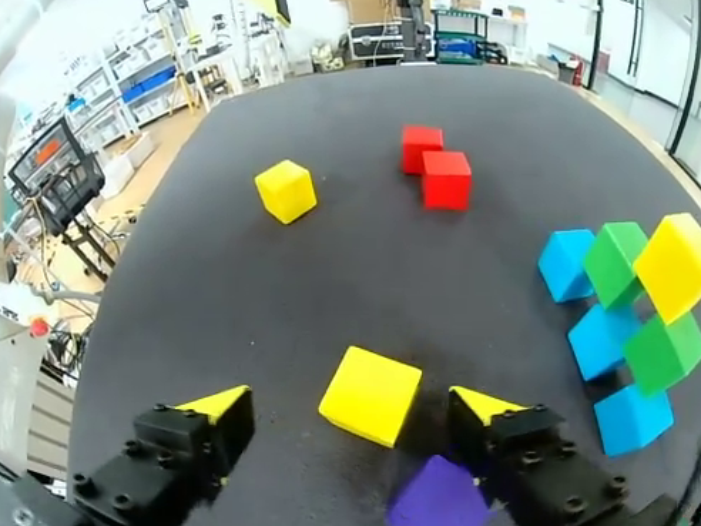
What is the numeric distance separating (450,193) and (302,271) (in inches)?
4.31

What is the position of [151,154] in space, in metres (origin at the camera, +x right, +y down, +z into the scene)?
(-2.067, -1.167, 2.500)

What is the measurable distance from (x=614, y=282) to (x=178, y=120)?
4184mm

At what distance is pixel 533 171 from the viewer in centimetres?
22.2

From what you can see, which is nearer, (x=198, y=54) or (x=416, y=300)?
(x=416, y=300)

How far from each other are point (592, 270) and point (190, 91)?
4178mm

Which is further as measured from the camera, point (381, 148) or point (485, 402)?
point (381, 148)

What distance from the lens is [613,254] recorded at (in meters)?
0.096

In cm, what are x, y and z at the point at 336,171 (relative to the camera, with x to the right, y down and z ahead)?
(-1.2, -7.7, 24.7)

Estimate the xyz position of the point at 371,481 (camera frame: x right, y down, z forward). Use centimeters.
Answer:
(0.8, 9.2, 10.3)

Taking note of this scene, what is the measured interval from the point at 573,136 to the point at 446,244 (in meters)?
0.268

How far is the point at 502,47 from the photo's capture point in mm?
3079

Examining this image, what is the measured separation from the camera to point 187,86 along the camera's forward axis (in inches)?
114.24

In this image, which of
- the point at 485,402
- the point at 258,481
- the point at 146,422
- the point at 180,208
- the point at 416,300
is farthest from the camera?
the point at 180,208

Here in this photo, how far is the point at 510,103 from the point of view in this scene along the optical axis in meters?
0.325

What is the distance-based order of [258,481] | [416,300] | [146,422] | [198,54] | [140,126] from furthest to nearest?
[140,126] > [198,54] > [416,300] > [258,481] > [146,422]

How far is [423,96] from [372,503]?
1.369 feet

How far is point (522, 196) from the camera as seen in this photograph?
20.3 centimetres

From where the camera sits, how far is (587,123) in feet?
0.964

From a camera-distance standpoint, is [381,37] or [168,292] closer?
[168,292]

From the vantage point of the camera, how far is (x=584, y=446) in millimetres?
90

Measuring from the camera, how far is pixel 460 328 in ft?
0.471

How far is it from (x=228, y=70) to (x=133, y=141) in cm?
127.4
